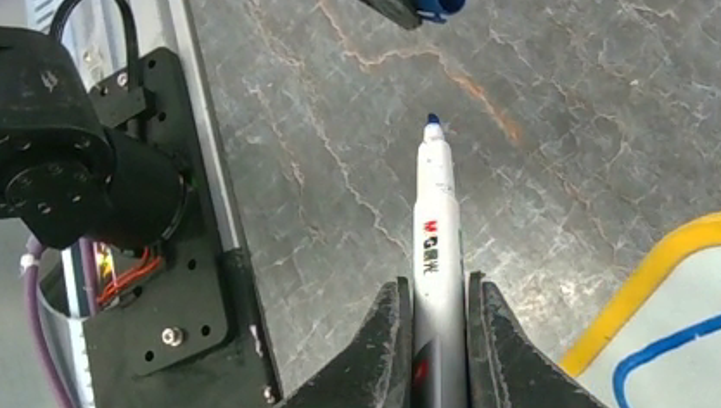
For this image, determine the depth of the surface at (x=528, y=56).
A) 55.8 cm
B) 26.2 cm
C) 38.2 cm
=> C) 38.2 cm
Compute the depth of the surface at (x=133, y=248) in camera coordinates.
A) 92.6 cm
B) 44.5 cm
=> B) 44.5 cm
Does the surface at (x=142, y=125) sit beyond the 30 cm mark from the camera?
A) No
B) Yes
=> B) Yes
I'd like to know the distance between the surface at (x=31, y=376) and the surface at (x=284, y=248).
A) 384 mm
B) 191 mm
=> B) 191 mm
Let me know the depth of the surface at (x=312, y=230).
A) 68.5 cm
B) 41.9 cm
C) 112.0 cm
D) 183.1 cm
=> B) 41.9 cm
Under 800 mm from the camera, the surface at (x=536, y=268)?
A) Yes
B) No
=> A) Yes
